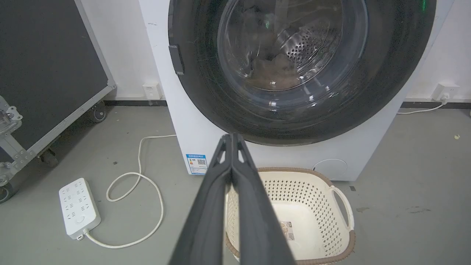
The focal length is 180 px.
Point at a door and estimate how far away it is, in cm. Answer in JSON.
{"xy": [206, 91], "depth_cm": 43.1}
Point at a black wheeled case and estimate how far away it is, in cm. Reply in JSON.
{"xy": [44, 74], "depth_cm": 69.2}
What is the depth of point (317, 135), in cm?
45.5
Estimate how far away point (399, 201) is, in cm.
59.1
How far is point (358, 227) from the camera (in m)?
0.537
